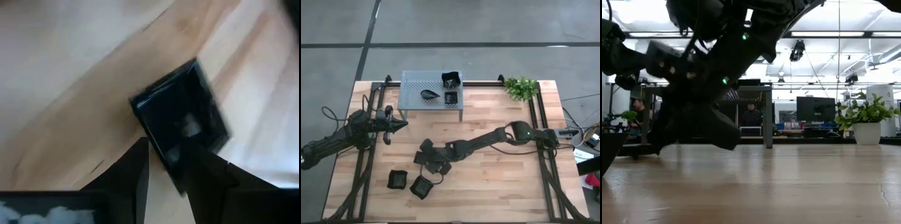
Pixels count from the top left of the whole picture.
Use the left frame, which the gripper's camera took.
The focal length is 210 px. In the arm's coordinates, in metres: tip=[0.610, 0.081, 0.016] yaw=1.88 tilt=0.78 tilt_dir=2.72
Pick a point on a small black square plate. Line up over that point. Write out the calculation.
Small black square plate: pixel (185, 117)
Going straight down, the gripper lands at: (161, 149)
Error right in the image ≈ 0.017 m
Error up in the image ≈ 0.020 m
Image right, in the arm's axes = (cos(yaw), sin(yaw)) = (cos(1.88), sin(1.88)) = (-0.304, 0.953)
Image up, in the arm's axes = (-sin(yaw), cos(yaw)) = (-0.953, -0.304)
Move = error right × image right + error up × image up = 0.017 × (-0.304, 0.953) + 0.020 × (-0.953, -0.304) = (-0.024, 0.010) m
Target = tip + move = (0.610, 0.081) + (-0.024, 0.010) = (0.586, 0.091) m
Length of the move = √((-0.024)² + 0.010²) = 0.026 m
Lined up to begin with (within 0.02 m)? 0.026 ≥ 0.02, so no
